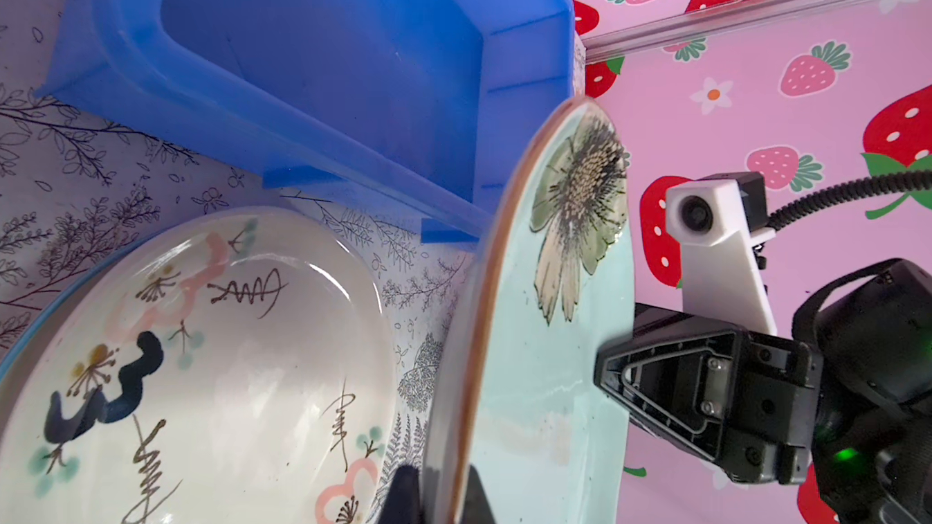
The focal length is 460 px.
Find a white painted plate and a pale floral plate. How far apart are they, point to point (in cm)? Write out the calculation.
White painted plate: pixel (190, 457), depth ≈ 20.8 cm
Pale floral plate: pixel (546, 489), depth ≈ 18.7 cm
Difference across the image ≈ 15.4 cm
Depth difference = 20.8 - 18.7 = 2.1 cm
Distance = sqrt(difference across the image^2 + depth difference^2) = sqrt(15.4^2 + 2.1^2) = 15.5 cm
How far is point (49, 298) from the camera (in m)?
0.18
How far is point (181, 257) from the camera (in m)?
0.20
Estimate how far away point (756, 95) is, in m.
0.76
